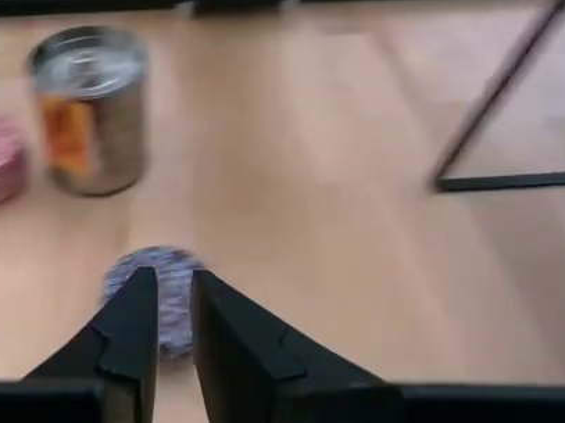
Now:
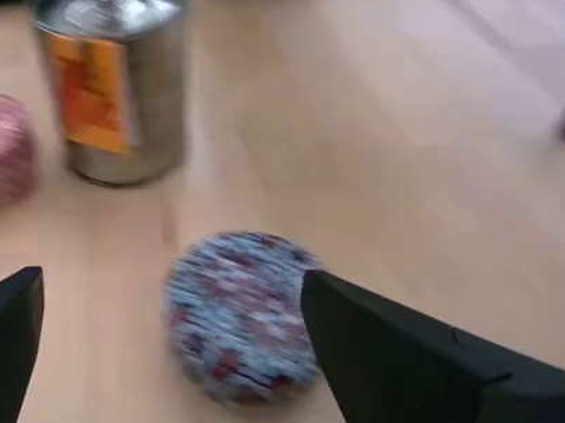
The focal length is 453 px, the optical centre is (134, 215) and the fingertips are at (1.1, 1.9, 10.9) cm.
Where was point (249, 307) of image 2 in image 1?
[157, 301]
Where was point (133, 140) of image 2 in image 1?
[97, 168]
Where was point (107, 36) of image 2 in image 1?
[80, 96]
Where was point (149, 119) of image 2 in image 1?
[109, 154]
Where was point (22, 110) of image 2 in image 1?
[18, 131]
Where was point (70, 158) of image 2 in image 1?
[53, 169]
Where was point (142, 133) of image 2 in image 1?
[104, 163]
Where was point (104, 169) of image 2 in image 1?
[78, 183]
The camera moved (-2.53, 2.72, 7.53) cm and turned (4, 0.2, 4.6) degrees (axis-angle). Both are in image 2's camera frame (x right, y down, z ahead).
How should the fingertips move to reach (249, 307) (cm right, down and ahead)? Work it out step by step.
In image 1: (157, 301)
Lens distortion: small
Corrected for the turn = (157, 301) rotated by (-4, -0.2, -4.6) degrees = (164, 332)
Shift in x = 164 - 249 = -85 px
Pixels from centre = 164 - 134 = 30 px
Depth = (focal length * move right - pixels from centre * move ahead) / shift = (453 * (-2.53) - 30 * 7.53) / (-85) = (-1146.09 - 225.9) / (-85) = -1371.99 / (-85) = 16.1 cm
Right of the camera = (x - centre x) * depth / focal length = (249 - 134) * 16.1 / 453 = 4.1 cm
Down from the camera = (y - centre y) * depth / focal length = (307 - 215) * 16.1 / 453 = 3.3 cm
From the fingertips = (right, down, depth) - fingertips = (4.1, 3.3, 16.1) - (1.1, 1.9, 10.9) = (3.0, 1.4, 5.2) cm
Is that point where the fingertips would close? no
